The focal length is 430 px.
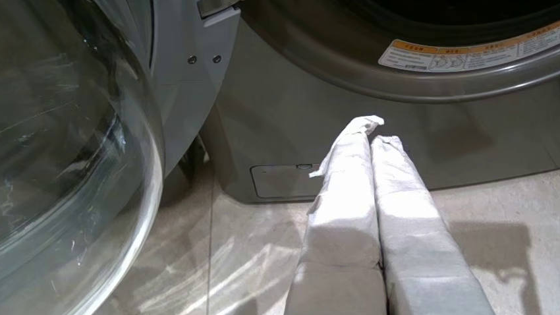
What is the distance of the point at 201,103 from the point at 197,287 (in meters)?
0.419

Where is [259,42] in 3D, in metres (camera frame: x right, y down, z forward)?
(-0.019, -0.114, 0.433)

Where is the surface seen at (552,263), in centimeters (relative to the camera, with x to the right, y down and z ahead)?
(46.4, 18.1, 67.8)

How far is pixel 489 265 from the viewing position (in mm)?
686

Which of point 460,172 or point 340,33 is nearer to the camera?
point 340,33

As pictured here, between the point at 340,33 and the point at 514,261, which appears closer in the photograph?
the point at 340,33

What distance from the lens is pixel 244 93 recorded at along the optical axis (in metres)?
0.499

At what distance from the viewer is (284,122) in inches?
21.60

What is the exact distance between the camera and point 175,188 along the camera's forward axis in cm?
74.2

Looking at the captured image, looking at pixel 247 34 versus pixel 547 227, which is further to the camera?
pixel 547 227

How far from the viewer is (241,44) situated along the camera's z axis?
43.5cm

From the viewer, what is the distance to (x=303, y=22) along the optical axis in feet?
1.469

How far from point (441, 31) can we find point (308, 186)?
0.327 meters

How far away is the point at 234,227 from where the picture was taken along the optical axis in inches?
29.57

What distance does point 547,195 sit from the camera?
0.743 meters

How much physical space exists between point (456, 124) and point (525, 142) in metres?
0.157

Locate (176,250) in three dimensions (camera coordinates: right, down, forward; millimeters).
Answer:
(-169, 155, 737)

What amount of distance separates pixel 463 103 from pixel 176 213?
50.6cm

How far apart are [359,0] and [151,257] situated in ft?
1.738

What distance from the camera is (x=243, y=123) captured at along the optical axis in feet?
1.805

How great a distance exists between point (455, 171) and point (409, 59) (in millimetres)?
273
